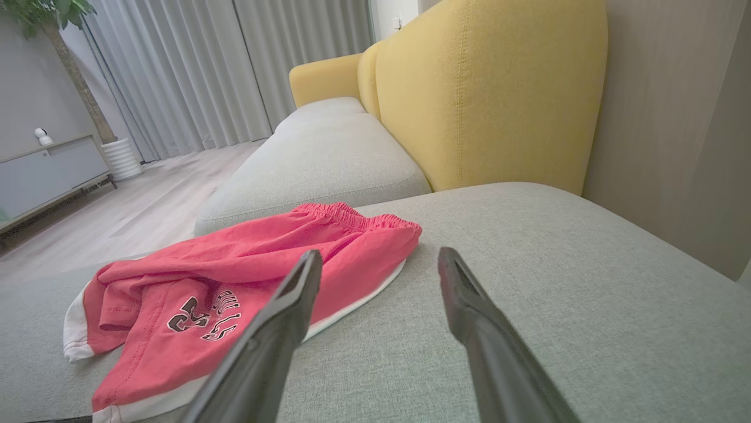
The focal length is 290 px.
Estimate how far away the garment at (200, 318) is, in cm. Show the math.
Physical size: about 31.3 cm
Edges: (68, 359), (411, 254)
Size in pixels = sqrt((411 - 68)^2 + (359 - 254)^2) = 359 px
Distance from the camera = focal length * physical size / size in pixels = 290 * 31.3 / 359 = 25.3 cm
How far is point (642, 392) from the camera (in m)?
0.164
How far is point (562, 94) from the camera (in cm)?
51.1
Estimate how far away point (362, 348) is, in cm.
21.8
